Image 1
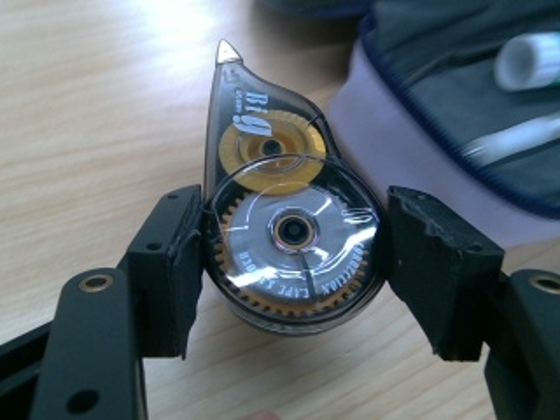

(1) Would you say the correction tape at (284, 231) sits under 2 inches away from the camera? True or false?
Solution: False.
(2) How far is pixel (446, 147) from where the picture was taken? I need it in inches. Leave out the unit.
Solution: 4.9
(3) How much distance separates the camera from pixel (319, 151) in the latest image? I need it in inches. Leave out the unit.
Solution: 4.6
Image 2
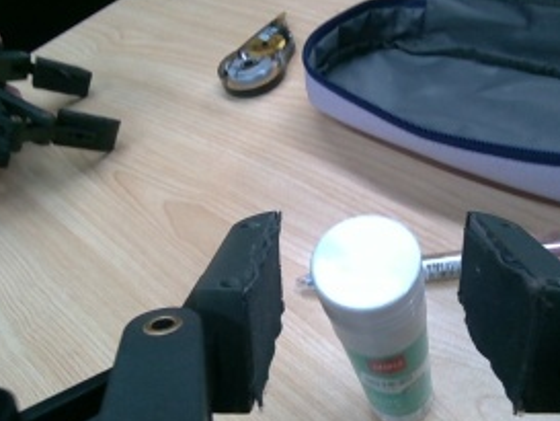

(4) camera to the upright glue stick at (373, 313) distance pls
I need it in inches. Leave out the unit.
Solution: 3.3
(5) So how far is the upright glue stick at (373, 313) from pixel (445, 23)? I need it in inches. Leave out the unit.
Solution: 10.7
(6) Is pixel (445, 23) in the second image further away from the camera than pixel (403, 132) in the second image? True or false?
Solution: True.
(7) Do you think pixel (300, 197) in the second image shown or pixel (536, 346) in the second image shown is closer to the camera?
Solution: pixel (536, 346) in the second image shown
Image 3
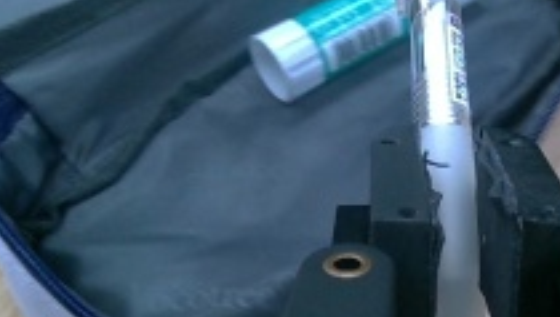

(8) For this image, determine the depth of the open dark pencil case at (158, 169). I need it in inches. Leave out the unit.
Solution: 7.8
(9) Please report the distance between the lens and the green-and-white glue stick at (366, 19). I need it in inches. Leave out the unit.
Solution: 7.9
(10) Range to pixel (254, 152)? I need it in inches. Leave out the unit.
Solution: 7.8
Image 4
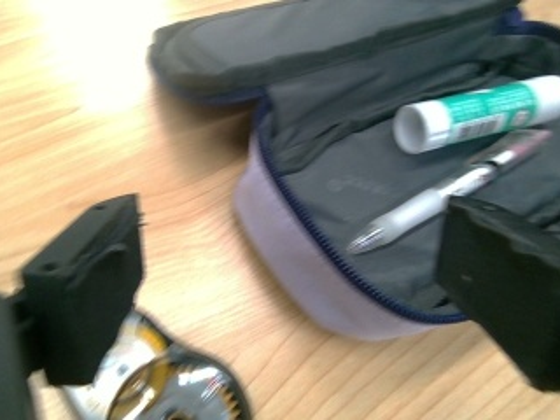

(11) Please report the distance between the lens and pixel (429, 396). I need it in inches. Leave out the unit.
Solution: 6.1
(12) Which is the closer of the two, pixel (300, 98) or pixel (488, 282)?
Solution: pixel (488, 282)
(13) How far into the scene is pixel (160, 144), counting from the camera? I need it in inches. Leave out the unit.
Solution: 7.7
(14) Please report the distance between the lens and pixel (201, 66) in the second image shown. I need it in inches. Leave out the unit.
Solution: 15.4
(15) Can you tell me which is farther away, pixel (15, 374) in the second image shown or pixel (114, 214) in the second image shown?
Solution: pixel (114, 214) in the second image shown
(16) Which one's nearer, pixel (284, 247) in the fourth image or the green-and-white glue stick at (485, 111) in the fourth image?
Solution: pixel (284, 247) in the fourth image
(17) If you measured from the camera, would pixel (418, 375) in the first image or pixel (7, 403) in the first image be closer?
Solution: pixel (7, 403) in the first image
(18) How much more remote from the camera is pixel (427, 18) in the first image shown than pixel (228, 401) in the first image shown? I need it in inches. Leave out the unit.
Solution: 2.6
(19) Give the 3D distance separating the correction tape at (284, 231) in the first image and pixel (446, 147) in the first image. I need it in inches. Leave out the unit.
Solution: 2.6
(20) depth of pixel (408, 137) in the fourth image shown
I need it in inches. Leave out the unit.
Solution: 8.0
